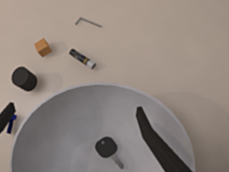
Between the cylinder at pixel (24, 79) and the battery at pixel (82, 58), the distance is 3.5 inches.
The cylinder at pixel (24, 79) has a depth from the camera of 8.0 inches.
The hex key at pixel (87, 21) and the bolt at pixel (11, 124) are 8.0 inches apart.
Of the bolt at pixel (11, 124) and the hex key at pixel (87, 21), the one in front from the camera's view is the bolt.
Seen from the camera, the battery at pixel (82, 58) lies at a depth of 9.0 inches.
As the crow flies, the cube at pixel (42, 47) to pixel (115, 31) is 4.6 inches.
